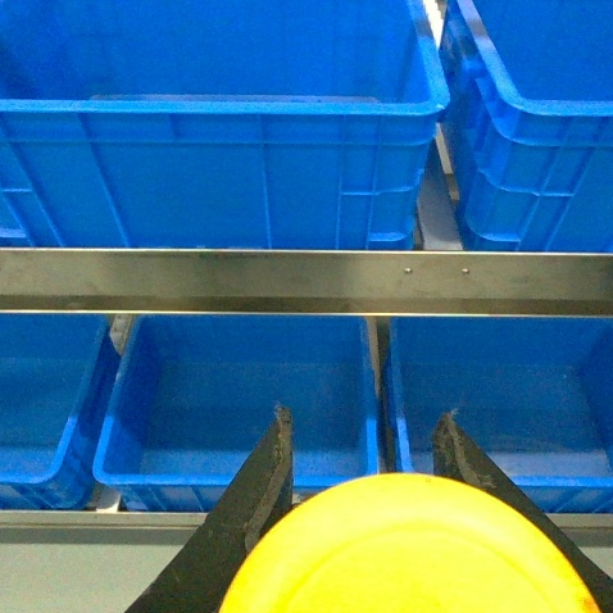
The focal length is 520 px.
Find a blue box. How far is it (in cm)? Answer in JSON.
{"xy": [180, 381], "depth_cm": 99.3}
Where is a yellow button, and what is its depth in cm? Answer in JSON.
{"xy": [385, 544], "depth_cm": 6.4}
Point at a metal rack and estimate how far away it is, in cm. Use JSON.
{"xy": [71, 281], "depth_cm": 50.4}
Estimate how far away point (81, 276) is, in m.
0.498
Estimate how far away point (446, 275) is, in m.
0.489
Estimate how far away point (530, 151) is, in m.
0.397
